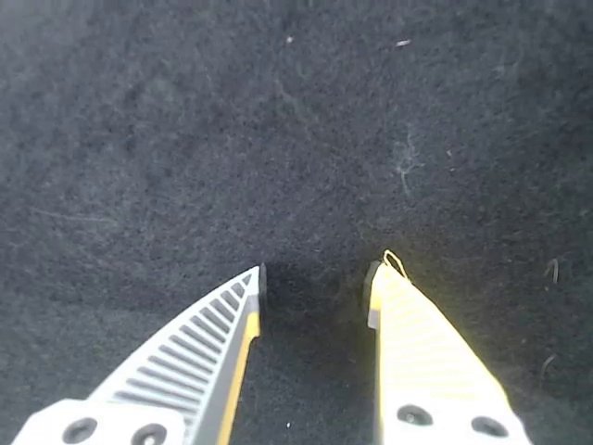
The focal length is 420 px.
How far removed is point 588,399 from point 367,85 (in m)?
0.113

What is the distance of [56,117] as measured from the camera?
109 mm

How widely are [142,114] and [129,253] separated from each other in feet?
0.128

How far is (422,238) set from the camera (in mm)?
113

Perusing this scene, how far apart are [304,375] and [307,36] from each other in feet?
0.311

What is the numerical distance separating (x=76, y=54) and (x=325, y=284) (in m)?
0.088

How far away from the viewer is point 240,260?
118mm

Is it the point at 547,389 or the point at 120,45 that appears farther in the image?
the point at 547,389

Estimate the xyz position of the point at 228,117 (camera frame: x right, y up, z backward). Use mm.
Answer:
(-15, 25, -107)

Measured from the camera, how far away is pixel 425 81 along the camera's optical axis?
0.334 feet

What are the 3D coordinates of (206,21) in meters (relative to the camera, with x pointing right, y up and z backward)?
(-0.019, 0.047, -0.101)

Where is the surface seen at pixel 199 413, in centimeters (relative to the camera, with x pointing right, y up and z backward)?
(-1.6, -3.5, -7.6)

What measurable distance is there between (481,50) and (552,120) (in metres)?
0.025

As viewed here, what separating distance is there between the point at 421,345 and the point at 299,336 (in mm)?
43

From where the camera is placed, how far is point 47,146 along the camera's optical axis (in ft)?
0.366

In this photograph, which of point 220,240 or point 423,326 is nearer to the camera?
point 423,326

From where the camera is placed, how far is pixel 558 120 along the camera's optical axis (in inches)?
4.02

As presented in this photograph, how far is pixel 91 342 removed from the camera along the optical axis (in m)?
0.128

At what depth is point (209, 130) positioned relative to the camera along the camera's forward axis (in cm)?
10.8

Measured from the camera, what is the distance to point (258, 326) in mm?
111
